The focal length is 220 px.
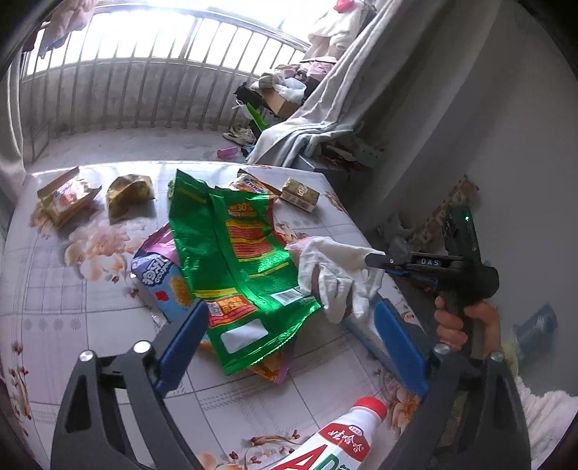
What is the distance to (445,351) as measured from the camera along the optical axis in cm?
6.2

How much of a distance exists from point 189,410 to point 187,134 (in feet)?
6.001

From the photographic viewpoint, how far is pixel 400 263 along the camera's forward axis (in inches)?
9.00

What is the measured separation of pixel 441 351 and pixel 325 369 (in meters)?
0.197

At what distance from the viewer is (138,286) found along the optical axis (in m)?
0.200

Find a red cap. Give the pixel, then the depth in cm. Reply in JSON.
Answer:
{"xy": [371, 408], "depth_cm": 16.6}

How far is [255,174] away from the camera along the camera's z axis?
1.496 feet

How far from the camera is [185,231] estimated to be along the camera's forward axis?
8.58 inches

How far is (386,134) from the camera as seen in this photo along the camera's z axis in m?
1.152

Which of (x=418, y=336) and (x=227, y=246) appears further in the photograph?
(x=227, y=246)

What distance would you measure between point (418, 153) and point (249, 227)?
1.197 meters

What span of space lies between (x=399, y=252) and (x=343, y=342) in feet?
4.389

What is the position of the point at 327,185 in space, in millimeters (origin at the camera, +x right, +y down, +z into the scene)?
(102, -155, 573)

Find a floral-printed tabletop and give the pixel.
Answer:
[54,289]

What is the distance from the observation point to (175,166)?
36.5 centimetres

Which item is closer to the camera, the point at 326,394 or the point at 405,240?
the point at 326,394

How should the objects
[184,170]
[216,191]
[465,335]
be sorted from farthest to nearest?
1. [184,170]
2. [216,191]
3. [465,335]

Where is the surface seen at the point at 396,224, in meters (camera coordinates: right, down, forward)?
(0.806, -0.143, 1.523)

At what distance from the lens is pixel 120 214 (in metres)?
0.245
